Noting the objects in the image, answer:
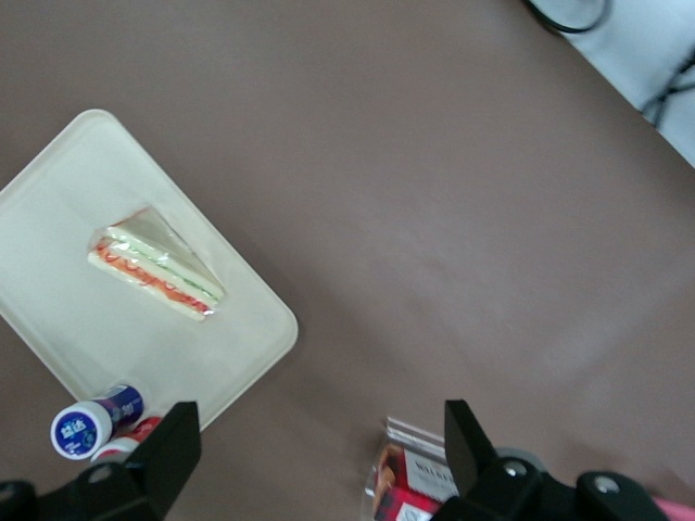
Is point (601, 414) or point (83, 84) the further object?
point (83, 84)

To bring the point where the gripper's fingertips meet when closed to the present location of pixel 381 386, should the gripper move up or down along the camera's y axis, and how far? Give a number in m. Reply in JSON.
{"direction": "down", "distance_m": 0.095}

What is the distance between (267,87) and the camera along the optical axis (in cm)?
50.0

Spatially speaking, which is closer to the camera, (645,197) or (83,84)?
(645,197)

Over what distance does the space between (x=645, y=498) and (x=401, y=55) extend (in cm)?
50.0

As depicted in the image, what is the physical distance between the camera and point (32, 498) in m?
0.09

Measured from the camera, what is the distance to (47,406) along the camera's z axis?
20.14 inches

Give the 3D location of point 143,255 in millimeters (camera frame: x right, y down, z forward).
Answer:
(-209, -6, 418)

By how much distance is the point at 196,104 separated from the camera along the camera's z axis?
50.4 centimetres

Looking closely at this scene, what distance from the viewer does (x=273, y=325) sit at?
496 mm

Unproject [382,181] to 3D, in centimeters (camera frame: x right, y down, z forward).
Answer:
(3.6, -9.3, 49.2)

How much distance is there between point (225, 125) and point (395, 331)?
32.0cm

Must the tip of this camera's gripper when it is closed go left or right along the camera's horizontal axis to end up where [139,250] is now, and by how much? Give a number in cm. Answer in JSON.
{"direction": "left", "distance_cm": 20.1}

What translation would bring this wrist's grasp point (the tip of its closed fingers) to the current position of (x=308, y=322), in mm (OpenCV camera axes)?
(-41, 20, 341)

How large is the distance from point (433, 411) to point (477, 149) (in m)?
0.31

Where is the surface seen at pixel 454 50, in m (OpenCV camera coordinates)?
(0.120, -0.248, 0.489)

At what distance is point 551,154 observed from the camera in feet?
1.58

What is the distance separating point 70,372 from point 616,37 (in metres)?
0.76

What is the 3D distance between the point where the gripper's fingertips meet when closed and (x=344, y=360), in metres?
0.34

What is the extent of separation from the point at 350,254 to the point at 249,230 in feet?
0.41

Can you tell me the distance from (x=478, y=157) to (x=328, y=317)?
0.26 m

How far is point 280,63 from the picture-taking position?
49.9 centimetres

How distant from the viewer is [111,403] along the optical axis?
45.5 centimetres

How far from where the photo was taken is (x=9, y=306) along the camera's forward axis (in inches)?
20.24
